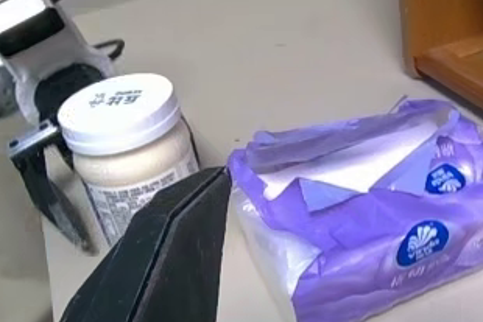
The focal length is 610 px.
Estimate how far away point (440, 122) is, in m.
0.302
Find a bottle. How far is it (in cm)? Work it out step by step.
Position in the image: (125, 131)
Endpoints: (78, 173), (189, 132)
Apparent size = √((189 − 78)² + (173 − 132)²) = 118 px
Real size ≈ 5.5 cm
Depth = focal length × real size ÷ apparent size = 610 × 5.5 ÷ 118 = 28.4 cm
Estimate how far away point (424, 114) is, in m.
0.306
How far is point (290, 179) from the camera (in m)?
0.284
